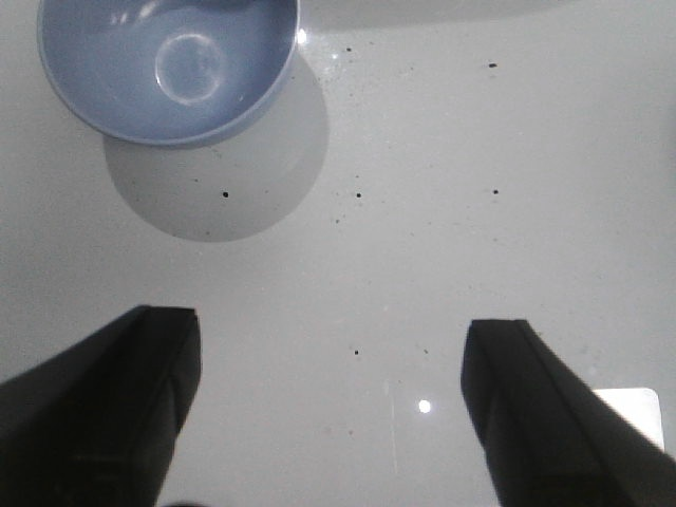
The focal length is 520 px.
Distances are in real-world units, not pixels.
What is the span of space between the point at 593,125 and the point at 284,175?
0.183 metres

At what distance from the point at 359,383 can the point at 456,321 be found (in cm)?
6.4

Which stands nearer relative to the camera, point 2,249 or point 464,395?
point 464,395

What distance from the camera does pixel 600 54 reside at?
0.312m

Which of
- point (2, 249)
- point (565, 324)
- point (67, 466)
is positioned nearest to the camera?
point (67, 466)

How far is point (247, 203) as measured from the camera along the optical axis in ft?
1.009

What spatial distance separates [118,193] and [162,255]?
0.047 m

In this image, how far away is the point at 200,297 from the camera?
0.299 m

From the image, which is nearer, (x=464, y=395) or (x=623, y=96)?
(x=464, y=395)

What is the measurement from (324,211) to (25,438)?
0.242 meters

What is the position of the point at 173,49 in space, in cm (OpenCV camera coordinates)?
(-10.2, -11.1, 32.1)

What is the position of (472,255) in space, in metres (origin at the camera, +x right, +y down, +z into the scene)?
(0.076, 0.014, 0.296)

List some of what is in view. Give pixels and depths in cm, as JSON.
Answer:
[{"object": "glossy white table", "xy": [475, 158], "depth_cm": 30.5}]

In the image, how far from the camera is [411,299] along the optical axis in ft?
0.963

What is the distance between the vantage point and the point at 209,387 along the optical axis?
291 millimetres

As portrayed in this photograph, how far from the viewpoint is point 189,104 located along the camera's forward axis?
1.039 ft

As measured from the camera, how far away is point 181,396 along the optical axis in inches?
3.87

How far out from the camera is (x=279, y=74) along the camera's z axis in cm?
25.8
